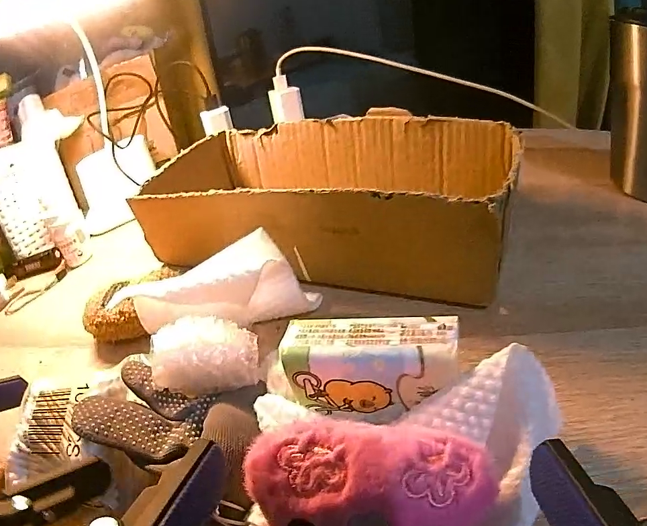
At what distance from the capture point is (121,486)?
14.7 cm

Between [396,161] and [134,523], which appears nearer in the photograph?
[134,523]

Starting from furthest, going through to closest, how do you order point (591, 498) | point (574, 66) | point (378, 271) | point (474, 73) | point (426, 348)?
point (474, 73) > point (574, 66) > point (378, 271) > point (426, 348) > point (591, 498)

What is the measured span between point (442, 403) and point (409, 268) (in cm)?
9.4

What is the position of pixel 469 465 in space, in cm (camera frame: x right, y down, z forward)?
(4.1, 5.6, 10.1)

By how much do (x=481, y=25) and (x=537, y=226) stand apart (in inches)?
29.84

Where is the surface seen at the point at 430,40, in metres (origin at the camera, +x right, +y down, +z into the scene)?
(0.220, -0.510, 0.816)

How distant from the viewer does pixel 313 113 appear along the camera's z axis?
875 mm

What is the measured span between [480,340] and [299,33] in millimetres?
794

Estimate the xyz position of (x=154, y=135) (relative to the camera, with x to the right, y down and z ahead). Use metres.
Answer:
(-0.218, -0.168, 0.483)

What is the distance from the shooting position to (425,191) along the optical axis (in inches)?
12.04

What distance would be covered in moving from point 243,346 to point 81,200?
1.390 ft

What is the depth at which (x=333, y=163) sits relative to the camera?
333 mm

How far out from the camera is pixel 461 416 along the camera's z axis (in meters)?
0.121

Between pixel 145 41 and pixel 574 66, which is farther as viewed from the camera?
pixel 574 66

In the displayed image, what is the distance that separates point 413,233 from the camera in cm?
19.3

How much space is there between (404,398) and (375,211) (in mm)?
90

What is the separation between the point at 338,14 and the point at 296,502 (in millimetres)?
911

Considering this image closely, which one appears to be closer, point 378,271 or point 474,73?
point 378,271

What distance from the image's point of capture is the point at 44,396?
0.175m

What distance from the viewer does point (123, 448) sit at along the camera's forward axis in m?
0.151

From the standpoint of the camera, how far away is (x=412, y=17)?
2.672ft

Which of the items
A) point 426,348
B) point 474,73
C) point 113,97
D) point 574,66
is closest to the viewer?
point 426,348
